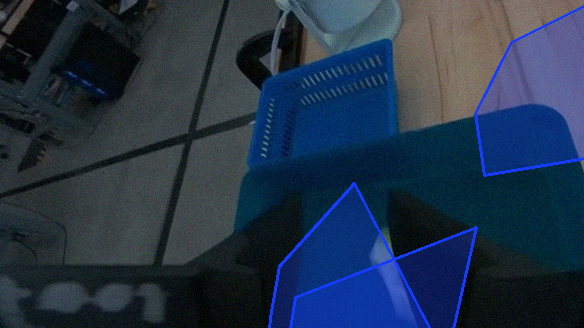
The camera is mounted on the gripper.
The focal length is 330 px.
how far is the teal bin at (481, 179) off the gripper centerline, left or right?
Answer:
12.0 centimetres to the right
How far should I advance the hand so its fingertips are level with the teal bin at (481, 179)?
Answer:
14.4 centimetres
